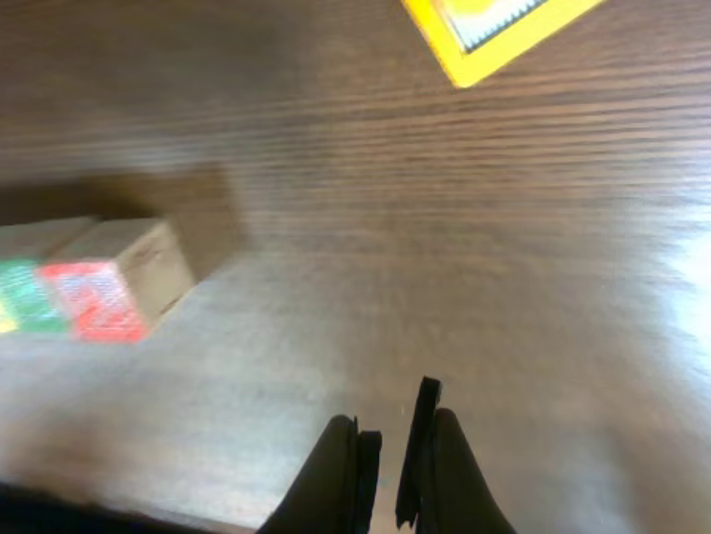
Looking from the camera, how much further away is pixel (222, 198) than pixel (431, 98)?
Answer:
35mm
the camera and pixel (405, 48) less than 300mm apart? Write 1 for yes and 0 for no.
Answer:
1
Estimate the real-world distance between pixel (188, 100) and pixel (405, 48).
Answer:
65mm
